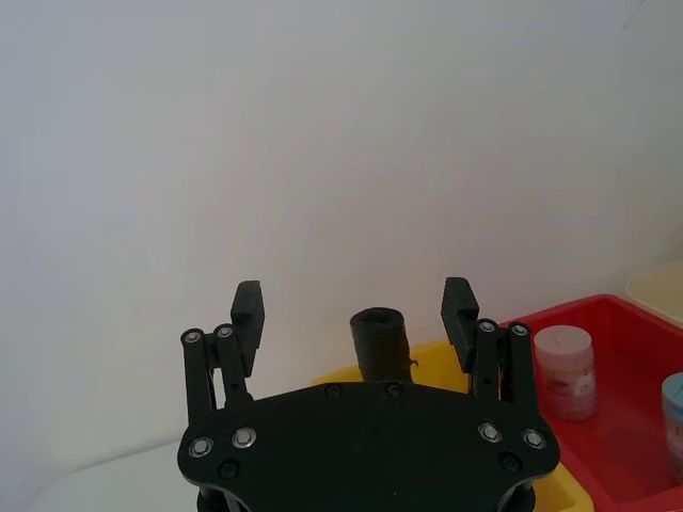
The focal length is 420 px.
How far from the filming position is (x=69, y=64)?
0.378 meters

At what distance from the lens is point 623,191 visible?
1.762ft

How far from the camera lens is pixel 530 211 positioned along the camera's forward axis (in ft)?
1.703

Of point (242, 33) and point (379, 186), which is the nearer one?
point (242, 33)

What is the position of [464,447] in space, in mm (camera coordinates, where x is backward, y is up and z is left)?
(-98, -45, -29)

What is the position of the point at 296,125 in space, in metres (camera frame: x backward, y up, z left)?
(-0.429, 0.135, 0.046)

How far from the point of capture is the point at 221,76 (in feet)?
1.320

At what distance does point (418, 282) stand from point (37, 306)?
41.8cm

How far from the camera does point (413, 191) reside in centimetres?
48.1

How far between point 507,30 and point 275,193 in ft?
0.982

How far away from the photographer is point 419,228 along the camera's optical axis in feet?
1.625

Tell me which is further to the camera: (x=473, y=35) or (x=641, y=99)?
(x=641, y=99)

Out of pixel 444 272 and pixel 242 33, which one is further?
pixel 444 272

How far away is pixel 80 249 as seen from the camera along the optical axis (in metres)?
0.426

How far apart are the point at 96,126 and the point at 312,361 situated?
1.103ft

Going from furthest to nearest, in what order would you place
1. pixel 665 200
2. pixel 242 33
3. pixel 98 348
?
pixel 665 200 > pixel 98 348 > pixel 242 33

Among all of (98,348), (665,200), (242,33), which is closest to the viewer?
(242,33)

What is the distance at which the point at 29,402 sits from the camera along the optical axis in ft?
1.485

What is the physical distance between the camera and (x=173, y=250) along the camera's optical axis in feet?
1.454

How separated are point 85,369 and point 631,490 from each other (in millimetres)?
536

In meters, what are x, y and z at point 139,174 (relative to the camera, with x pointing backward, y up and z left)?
(-0.417, 0.083, 0.201)

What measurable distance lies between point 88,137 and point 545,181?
1.666 feet

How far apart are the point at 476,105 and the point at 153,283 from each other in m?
0.401
